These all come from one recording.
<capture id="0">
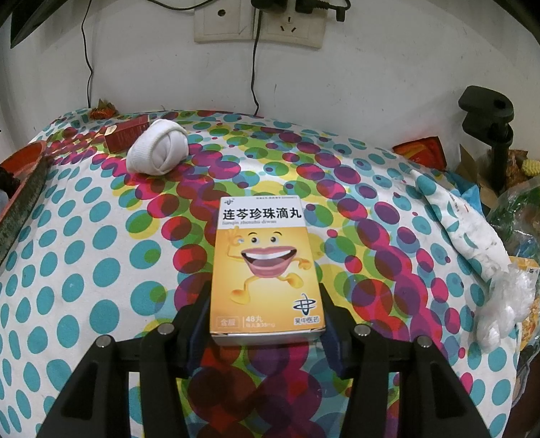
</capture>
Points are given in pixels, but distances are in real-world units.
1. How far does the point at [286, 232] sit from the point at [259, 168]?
111 millimetres
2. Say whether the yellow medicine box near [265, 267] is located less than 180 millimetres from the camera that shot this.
yes
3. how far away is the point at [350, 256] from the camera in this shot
153 millimetres
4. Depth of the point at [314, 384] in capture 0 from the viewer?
93 millimetres
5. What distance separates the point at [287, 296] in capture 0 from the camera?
97 millimetres
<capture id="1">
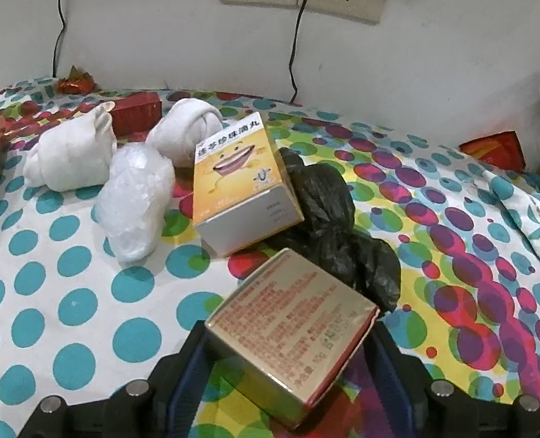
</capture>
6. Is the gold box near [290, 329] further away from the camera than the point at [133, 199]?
no
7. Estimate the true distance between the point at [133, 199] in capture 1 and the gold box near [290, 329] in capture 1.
103 millimetres
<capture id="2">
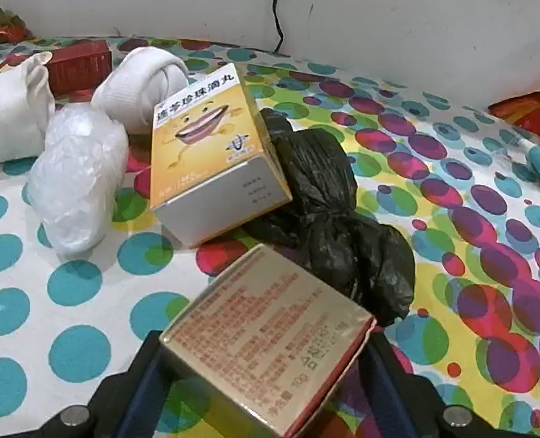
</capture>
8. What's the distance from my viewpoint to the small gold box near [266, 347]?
97 millimetres
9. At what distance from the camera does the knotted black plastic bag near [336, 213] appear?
158 millimetres
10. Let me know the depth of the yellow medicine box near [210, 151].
158 millimetres
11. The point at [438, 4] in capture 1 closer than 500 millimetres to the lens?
yes
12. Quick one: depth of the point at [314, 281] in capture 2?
112 millimetres
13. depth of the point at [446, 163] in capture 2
251 millimetres
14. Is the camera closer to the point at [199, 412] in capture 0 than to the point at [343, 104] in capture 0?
yes
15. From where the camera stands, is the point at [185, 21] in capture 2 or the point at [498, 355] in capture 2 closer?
the point at [498, 355] in capture 2
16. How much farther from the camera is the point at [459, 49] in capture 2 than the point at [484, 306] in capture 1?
142 millimetres
